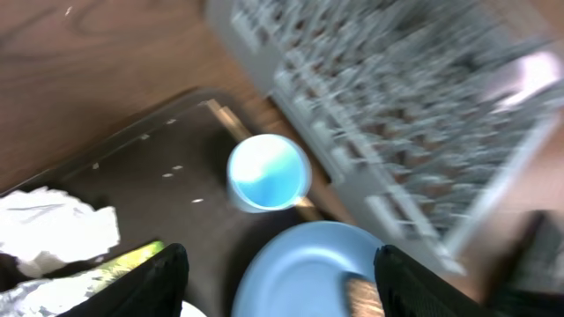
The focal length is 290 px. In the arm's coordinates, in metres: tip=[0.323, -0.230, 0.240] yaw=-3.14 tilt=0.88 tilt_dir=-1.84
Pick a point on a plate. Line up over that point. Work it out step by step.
Plate: pixel (300, 269)
Going straight down, the gripper lands at: (214, 269)
Offset right in the picture ~ 0.100 m
Offset up in the picture ~ 0.002 m
Picture right, in the arm's axes = (cos(yaw), sin(yaw)) = (cos(-3.14), sin(-3.14)) = (-1.000, -0.002)
Picture up, in the arm's axes = (-sin(yaw), cos(yaw)) = (0.002, -1.000)
Move = offset right * picture right + offset up * picture up = 0.100 * (-1.000, -0.002) + 0.002 * (0.002, -1.000) = (-0.100, -0.002) m
Goal = tip + move = (0.323, -0.230) + (-0.100, -0.002) = (0.223, -0.232) m
Distance to move = sqrt((-0.100)**2 + (-0.002)**2) = 0.100 m
Lined up to begin with (within 0.02 m)? 0.100 >= 0.02, so no
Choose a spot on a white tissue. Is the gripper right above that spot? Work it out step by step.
White tissue: pixel (55, 233)
Going straight down, the gripper lands at: (214, 269)
Offset right in the picture ~ -0.147 m
Offset up in the picture ~ 0.027 m
Picture right, in the arm's axes = (cos(yaw), sin(yaw)) = (cos(-3.14), sin(-3.14)) = (-1.000, -0.002)
Picture up, in the arm's axes = (-sin(yaw), cos(yaw)) = (0.002, -1.000)
Move = offset right * picture right + offset up * picture up = -0.147 * (-1.000, -0.002) + 0.027 * (0.002, -1.000) = (0.147, -0.027) m
Goal = tip + move = (0.323, -0.230) + (0.147, -0.027) = (0.470, -0.257) m
Distance to move = sqrt(0.147**2 + (-0.027)**2) = 0.149 m
Lined up (within 0.02 m)? 0.149 >= 0.02, so no
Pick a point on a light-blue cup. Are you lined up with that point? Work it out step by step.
Light-blue cup: pixel (269, 167)
Going straight down, the gripper lands at: (214, 269)
Offset right in the picture ~ 0.049 m
Offset up in the picture ~ 0.111 m
Picture right, in the arm's axes = (cos(yaw), sin(yaw)) = (cos(-3.14), sin(-3.14)) = (-1.000, -0.002)
Picture up, in the arm's axes = (-sin(yaw), cos(yaw)) = (0.002, -1.000)
Move = offset right * picture right + offset up * picture up = 0.049 * (-1.000, -0.002) + 0.111 * (0.002, -1.000) = (-0.049, -0.111) m
Goal = tip + move = (0.323, -0.230) + (-0.049, -0.111) = (0.274, -0.341) m
Distance to move = sqrt((-0.049)**2 + (-0.111)**2) = 0.121 m
Lined up (within 0.02 m)? 0.121 >= 0.02, so no
